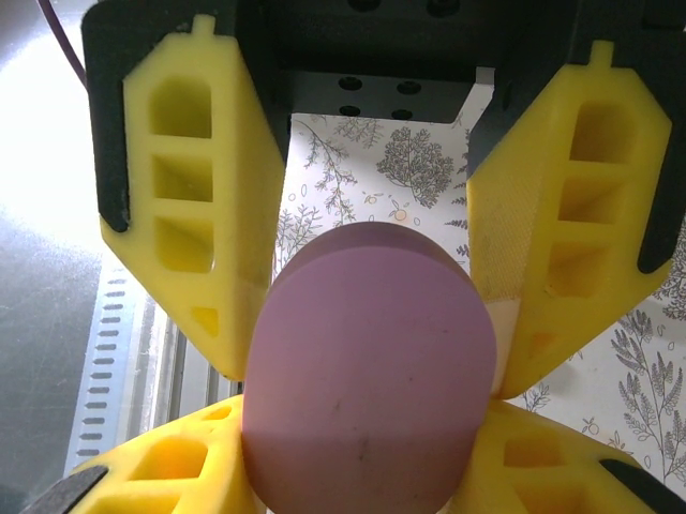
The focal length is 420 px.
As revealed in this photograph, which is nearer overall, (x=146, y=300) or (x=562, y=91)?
(x=562, y=91)

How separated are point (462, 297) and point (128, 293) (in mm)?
347

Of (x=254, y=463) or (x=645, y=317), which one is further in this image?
(x=645, y=317)

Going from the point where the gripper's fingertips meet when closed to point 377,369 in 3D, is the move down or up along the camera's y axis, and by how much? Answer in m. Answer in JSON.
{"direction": "up", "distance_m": 0.018}

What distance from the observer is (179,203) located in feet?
0.240

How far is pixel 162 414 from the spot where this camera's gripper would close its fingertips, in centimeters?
26.5

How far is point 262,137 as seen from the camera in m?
0.086

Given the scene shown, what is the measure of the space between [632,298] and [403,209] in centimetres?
25.2

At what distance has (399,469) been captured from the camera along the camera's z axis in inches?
2.66

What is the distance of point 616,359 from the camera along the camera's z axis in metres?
0.259

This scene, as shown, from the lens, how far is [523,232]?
76 millimetres

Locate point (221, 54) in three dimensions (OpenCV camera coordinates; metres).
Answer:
(-0.020, -0.033, 0.067)

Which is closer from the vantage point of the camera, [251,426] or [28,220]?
[251,426]

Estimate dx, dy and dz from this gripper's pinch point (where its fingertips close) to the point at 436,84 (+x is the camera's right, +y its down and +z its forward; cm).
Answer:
(2.2, -7.9, 1.3)

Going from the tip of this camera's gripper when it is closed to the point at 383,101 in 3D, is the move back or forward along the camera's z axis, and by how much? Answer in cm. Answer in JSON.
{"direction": "forward", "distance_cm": 2.3}

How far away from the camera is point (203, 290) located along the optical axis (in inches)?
2.99

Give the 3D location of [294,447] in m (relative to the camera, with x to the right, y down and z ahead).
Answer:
(-0.008, 0.031, 0.067)

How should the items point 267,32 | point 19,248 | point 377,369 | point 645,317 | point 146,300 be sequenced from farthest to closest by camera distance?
point 19,248 > point 146,300 > point 645,317 > point 267,32 > point 377,369

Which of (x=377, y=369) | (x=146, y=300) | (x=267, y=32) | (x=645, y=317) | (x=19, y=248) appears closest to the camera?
(x=377, y=369)

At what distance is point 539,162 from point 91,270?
1.272ft

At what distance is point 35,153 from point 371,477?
50.2 centimetres

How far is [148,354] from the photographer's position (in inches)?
12.68

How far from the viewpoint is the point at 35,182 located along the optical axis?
41.2cm

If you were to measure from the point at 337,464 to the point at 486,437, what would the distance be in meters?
0.025

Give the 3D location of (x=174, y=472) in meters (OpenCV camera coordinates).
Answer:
(-0.027, 0.034, 0.065)

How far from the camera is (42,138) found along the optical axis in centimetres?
43.1
